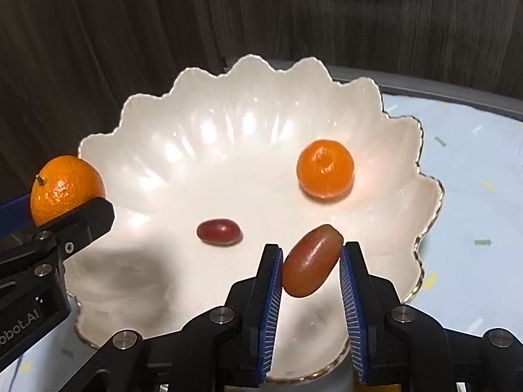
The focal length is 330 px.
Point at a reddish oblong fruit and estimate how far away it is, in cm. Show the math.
Location: (311, 268)
Opposite edges: (292, 247), (329, 274)
Apparent size = √((329 − 292)² + (274 − 247)²) = 46 px
Physical size ≈ 1.7 cm
Depth = focal length × physical size ÷ apparent size = 330 × 1.7 ÷ 46 = 12.2 cm
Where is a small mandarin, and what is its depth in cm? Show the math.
Location: (324, 168)
Opposite edges: (325, 139), (325, 202)
Apparent size = 202 − 139 = 63 px
Physical size ≈ 4.8 cm
Depth = focal length × physical size ÷ apparent size = 330 × 4.8 ÷ 63 = 25.1 cm
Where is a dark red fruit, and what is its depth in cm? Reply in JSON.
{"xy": [218, 231], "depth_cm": 22.8}
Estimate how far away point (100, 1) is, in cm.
51.4
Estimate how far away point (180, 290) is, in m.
0.211
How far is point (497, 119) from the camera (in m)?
0.323
